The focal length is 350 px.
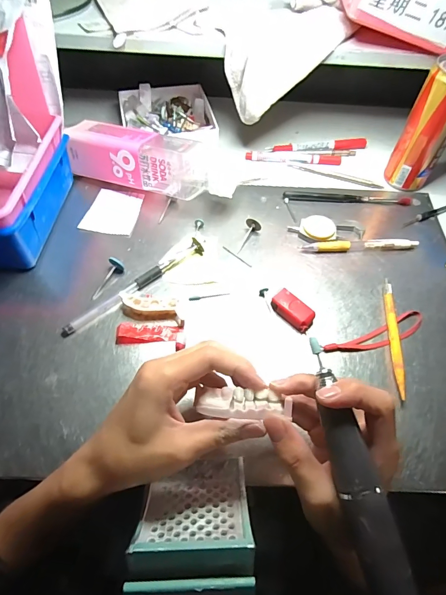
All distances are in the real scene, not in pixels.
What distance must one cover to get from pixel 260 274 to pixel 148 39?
0.30 m

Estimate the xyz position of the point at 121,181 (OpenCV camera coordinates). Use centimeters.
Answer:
(-12.3, -14.1, 43.8)

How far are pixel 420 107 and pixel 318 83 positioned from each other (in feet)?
0.81

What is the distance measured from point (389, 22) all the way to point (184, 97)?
0.29 meters

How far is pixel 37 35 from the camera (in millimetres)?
369

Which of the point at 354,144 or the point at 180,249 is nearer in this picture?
the point at 180,249

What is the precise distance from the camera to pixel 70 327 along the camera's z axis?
0.34 meters

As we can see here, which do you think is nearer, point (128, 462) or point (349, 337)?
point (128, 462)

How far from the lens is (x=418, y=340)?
0.35 metres

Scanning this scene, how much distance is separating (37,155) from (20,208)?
2.55 inches

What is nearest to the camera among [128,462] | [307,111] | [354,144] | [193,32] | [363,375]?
[128,462]

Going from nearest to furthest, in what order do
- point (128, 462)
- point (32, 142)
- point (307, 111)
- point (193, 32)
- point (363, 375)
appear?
point (128, 462) < point (363, 375) < point (32, 142) < point (193, 32) < point (307, 111)

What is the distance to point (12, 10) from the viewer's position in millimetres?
330

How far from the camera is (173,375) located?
224mm

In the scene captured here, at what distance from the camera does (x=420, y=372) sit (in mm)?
332

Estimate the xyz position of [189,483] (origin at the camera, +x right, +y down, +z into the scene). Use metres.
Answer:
(-0.025, 0.142, 0.267)

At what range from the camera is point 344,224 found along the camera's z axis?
429 millimetres

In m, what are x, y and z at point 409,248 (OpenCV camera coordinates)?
(0.221, -0.058, 0.415)

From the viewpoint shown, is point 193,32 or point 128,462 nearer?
point 128,462

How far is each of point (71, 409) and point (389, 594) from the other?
257mm

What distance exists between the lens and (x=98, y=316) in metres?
0.35

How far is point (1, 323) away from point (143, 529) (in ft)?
0.76

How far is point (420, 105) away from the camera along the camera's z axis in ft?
1.34
